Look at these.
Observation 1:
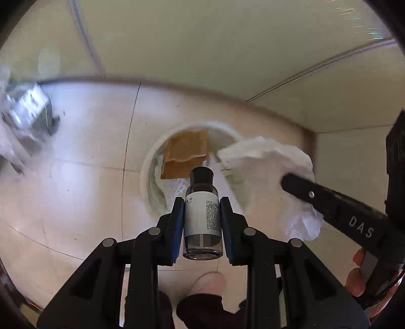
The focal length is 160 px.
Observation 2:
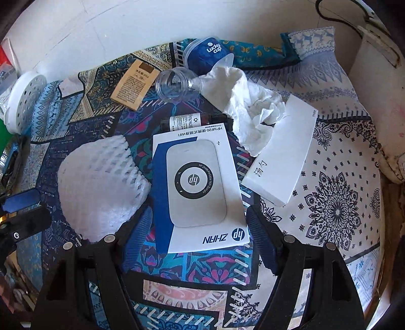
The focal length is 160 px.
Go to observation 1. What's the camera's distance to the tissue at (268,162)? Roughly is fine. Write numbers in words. Fifteen centimetres.
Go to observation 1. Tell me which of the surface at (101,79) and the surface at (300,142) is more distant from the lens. The surface at (300,142).
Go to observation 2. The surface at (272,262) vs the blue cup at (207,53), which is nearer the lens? The surface at (272,262).
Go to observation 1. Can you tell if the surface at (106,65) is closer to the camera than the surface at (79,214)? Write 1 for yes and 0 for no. 1
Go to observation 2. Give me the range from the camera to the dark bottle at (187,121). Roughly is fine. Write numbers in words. Sixteen centimetres.
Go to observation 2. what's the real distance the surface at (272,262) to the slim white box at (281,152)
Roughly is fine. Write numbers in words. Eleven centimetres.
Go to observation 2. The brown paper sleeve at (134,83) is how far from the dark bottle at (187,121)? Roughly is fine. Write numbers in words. Eight centimetres.
